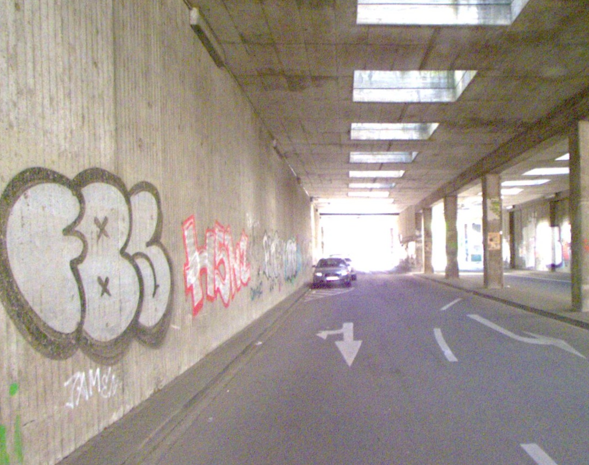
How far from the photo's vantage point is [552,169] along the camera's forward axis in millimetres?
21333

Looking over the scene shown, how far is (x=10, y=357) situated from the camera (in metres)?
3.30

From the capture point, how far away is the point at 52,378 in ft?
12.1

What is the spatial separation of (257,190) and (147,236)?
686cm

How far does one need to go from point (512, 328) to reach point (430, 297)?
23.3 feet

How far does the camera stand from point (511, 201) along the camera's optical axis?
34471 mm

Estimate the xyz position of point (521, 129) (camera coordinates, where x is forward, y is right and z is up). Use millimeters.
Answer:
(12722, 6095, 2739)

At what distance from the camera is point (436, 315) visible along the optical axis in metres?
12.0

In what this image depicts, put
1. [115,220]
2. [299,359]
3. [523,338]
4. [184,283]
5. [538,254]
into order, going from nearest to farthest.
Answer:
[115,220] → [184,283] → [299,359] → [523,338] → [538,254]

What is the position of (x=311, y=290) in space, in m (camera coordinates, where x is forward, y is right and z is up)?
(22.11, 0.84, -2.63)

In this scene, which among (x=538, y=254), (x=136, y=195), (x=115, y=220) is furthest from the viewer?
(x=538, y=254)

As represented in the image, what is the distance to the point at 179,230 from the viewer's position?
6435mm

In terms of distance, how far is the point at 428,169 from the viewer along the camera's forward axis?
19.2 meters

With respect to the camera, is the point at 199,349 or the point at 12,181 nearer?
the point at 12,181

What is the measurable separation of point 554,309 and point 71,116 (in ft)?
36.3

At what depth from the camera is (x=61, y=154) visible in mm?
3986

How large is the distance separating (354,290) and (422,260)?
1508 cm

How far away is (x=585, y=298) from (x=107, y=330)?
9.39 meters

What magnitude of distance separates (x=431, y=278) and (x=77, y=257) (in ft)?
74.6

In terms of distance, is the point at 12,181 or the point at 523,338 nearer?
the point at 12,181

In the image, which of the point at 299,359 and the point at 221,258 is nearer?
the point at 299,359

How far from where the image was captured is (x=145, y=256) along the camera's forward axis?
17.8 ft

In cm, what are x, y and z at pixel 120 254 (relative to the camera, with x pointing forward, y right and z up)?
(486, -160, -22)
